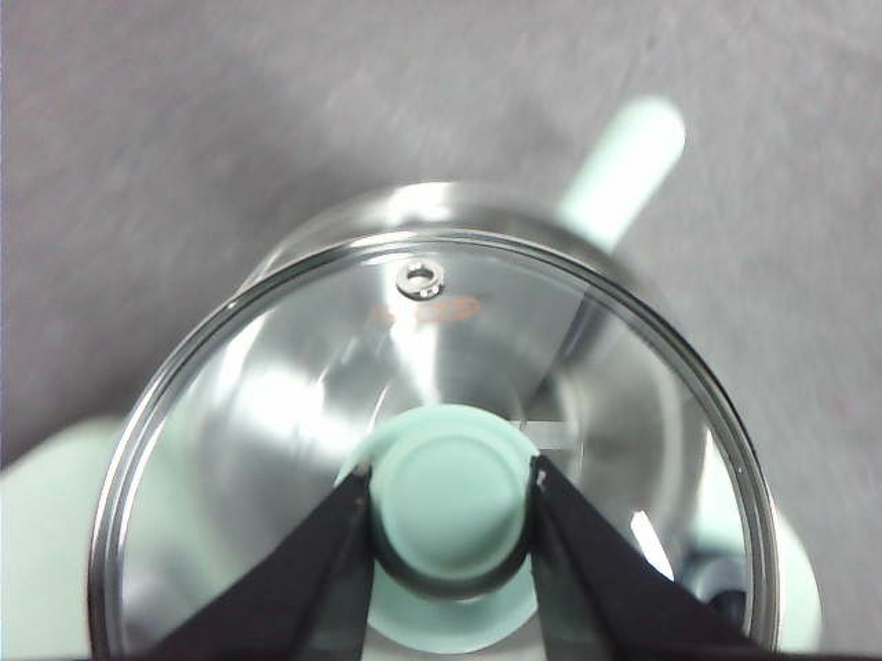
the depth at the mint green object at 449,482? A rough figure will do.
109mm
